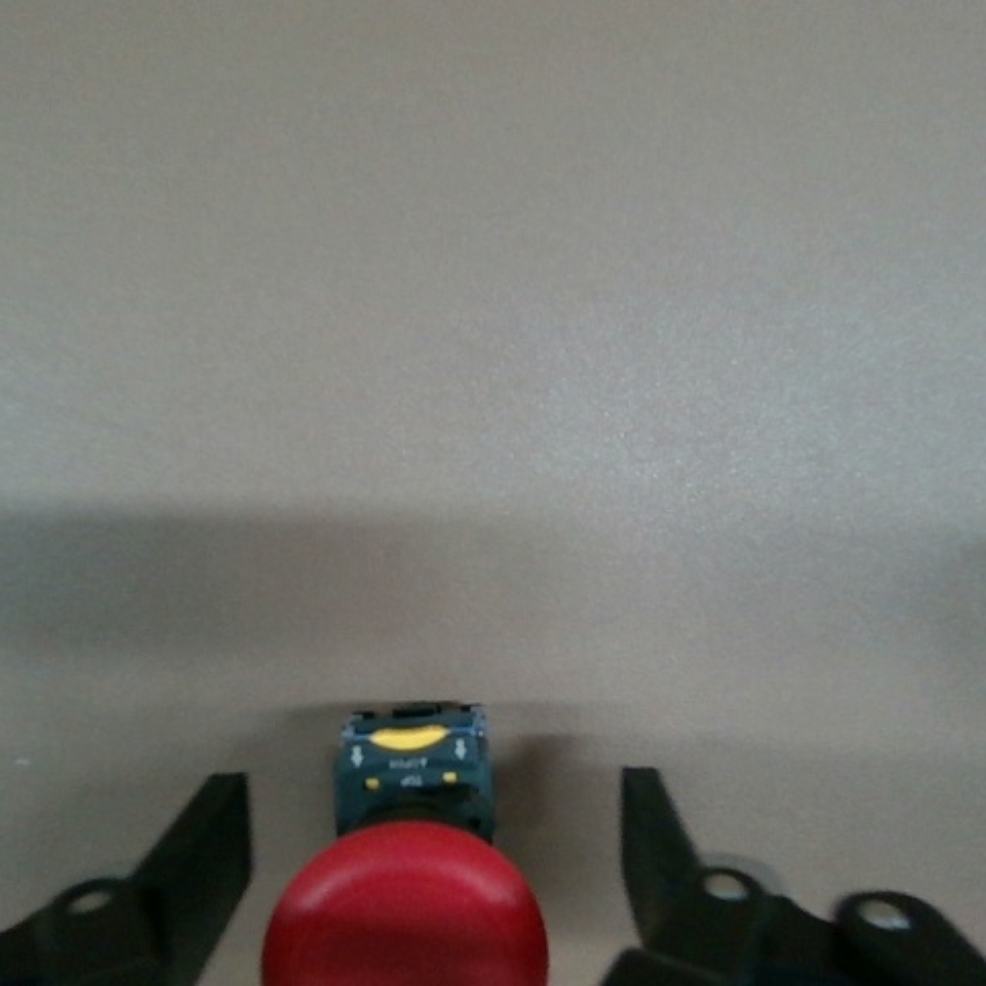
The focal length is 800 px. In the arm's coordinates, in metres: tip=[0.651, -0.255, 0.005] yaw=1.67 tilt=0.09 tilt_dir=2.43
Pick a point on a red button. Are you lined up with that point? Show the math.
Red button: pixel (409, 925)
Going straight down, the gripper lands at: (437, 802)
Error right in the image ≈ -0.003 m
Error up in the image ≈ 0.007 m (as if seen from straight overhead; perspective puts the point's pixel below the landing spot)
Image right, in the arm's axes = (cos(yaw), sin(yaw)) = (cos(1.67), sin(1.67)) = (-0.099, 0.995)
Image up, in the arm's axes = (-sin(yaw), cos(yaw)) = (-0.995, -0.099)
Move = error right × image right + error up × image up = -0.003 × (-0.099, 0.995) + 0.007 × (-0.995, -0.099) = (-0.007, -0.004) m
Target = tip + move = (0.651, -0.255) + (-0.007, -0.004) = (0.644, -0.259) m
Length of the move = √((-0.007)² + (-0.004)²) = 0.008 m
Lined up (within 0.02 m)? 0.008 < 0.02, so yes
